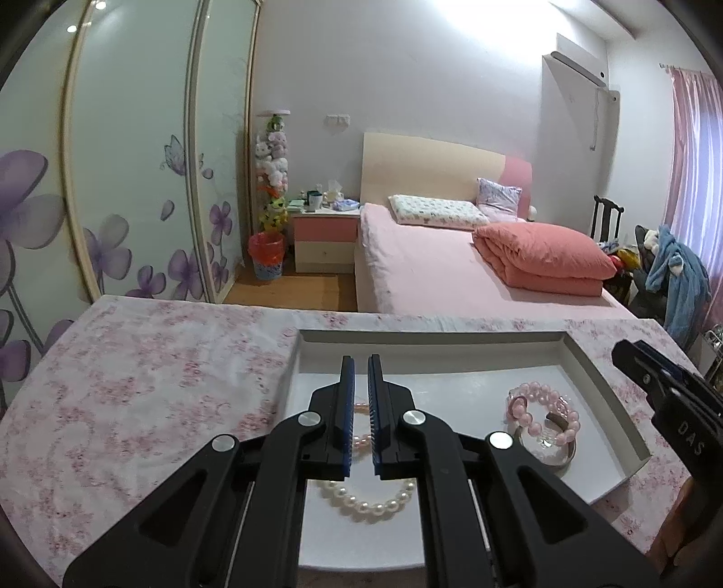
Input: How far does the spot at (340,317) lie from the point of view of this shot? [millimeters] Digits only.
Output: 343
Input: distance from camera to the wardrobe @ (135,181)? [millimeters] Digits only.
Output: 730
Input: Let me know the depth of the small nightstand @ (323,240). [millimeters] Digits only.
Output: 1905
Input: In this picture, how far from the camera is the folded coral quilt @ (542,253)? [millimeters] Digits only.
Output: 1031
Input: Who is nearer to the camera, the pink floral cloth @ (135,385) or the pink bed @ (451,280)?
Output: pink floral cloth
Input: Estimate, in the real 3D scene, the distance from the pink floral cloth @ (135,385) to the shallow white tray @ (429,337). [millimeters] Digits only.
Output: 315
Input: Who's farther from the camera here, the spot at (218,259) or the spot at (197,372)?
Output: spot at (218,259)
